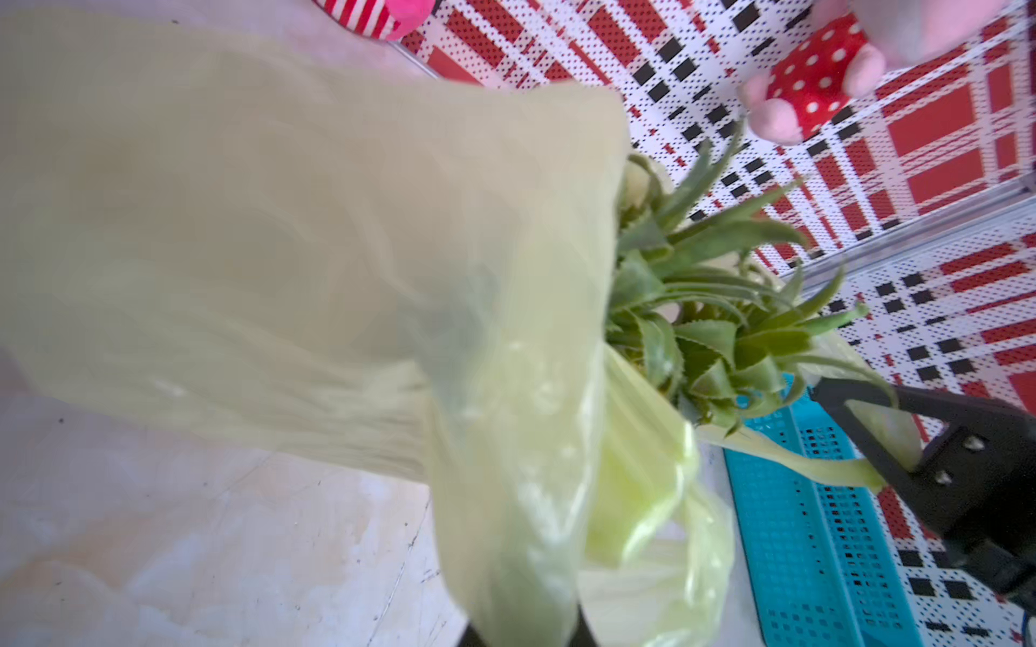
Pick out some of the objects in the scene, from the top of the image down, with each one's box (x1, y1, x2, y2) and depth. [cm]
1. pink plush toy: [740, 0, 1006, 144], 31.2 cm
2. turquoise plastic basket: [726, 396, 924, 647], 38.6 cm

